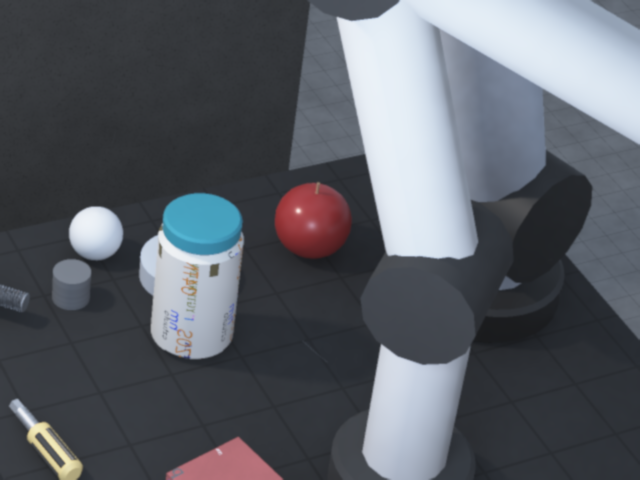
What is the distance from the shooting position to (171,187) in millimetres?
2181

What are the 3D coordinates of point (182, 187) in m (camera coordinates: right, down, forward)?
(-0.145, -0.056, 2.188)

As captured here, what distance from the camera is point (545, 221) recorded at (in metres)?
1.585

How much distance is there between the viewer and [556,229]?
1606mm

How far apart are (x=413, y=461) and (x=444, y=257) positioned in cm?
18.2

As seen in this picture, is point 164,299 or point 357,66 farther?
point 164,299

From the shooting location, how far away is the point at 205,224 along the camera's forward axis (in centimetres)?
152.7

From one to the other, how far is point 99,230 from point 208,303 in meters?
0.140

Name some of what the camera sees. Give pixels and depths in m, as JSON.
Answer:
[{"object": "screwdriver", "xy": [48, 445], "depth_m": 1.475}, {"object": "ball", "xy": [96, 233], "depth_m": 1.638}]

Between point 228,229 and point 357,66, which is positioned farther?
point 228,229

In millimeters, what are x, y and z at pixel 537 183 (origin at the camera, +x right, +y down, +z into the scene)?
(164, -43, 1565)

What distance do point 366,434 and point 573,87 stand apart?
13.28 inches

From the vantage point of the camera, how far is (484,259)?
1.361 metres

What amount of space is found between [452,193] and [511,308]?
0.320m

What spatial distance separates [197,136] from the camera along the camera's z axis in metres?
2.153

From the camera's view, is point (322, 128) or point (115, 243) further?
point (322, 128)

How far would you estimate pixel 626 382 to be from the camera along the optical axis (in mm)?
1624

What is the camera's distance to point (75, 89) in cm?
203.9
